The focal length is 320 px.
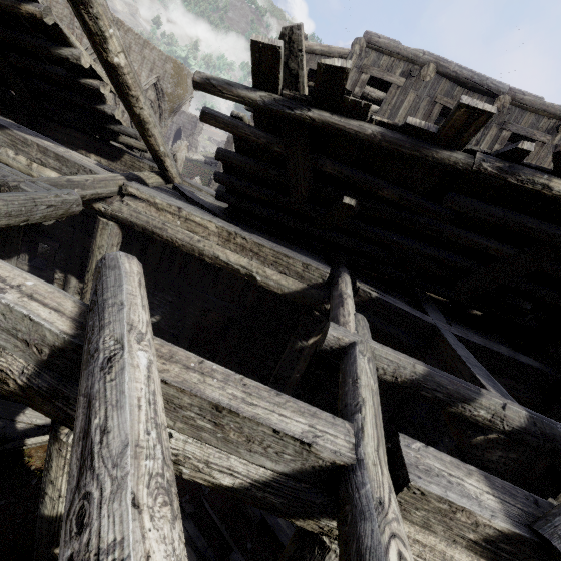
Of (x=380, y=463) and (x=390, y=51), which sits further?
(x=390, y=51)

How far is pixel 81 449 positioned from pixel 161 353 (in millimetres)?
1144

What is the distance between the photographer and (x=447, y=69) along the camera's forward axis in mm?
9348

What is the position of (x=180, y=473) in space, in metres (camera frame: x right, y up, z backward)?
(-0.81, -1.55, -2.57)

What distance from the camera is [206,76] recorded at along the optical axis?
4190 mm

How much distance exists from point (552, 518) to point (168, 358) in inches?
118

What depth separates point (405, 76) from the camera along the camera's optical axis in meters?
9.57

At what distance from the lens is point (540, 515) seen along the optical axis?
259 centimetres

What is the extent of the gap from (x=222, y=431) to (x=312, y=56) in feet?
43.6

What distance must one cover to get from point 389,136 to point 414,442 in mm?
3370

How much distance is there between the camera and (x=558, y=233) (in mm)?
4451

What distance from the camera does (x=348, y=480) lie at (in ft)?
7.44

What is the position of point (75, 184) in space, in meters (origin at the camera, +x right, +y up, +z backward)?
(-3.37, 1.57, -5.10)

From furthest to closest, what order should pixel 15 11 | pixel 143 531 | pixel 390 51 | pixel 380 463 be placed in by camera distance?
pixel 390 51 > pixel 15 11 > pixel 380 463 > pixel 143 531

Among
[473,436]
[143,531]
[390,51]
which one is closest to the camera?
[143,531]

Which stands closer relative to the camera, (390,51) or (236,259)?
(236,259)

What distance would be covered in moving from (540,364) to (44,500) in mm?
7829

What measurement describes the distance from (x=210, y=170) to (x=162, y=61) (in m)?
25.7

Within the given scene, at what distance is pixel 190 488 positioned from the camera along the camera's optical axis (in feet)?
21.8

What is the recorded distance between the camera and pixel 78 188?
203 inches

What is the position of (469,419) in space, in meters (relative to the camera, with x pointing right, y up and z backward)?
(2.28, -1.68, -4.01)

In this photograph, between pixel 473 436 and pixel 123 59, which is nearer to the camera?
pixel 473 436

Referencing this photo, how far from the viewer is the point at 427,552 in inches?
99.0
